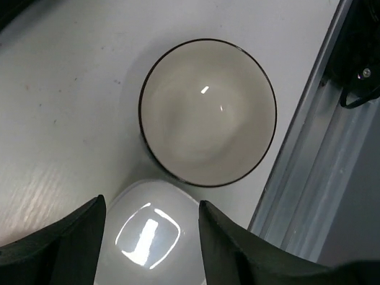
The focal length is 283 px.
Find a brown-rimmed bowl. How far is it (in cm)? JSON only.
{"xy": [207, 112], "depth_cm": 27.8}
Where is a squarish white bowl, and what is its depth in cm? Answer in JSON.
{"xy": [150, 249], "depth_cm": 26.7}
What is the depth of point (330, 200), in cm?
30.8
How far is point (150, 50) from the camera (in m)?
0.265
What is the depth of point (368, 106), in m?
0.314
